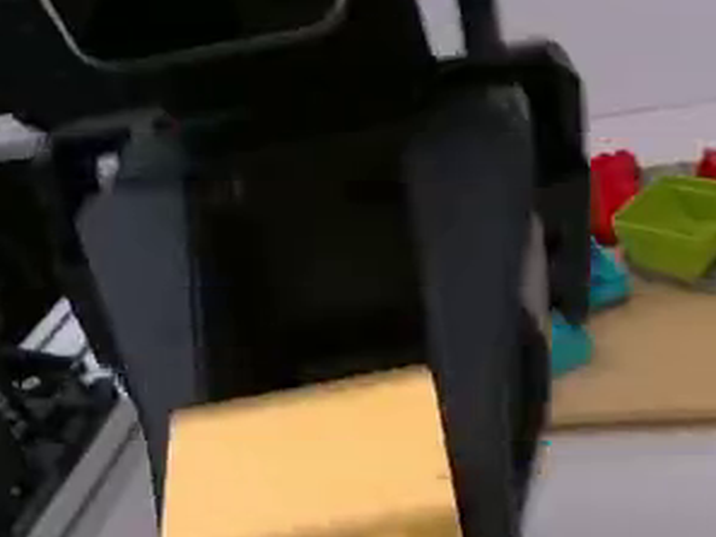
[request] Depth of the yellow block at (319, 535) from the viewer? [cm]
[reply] 9.9
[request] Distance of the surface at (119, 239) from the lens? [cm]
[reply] 15.0
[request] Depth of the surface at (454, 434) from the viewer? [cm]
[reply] 12.3
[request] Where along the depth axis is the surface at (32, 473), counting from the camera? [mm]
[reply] 516
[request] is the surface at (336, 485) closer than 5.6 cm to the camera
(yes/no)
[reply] no
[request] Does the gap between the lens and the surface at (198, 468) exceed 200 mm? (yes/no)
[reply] no
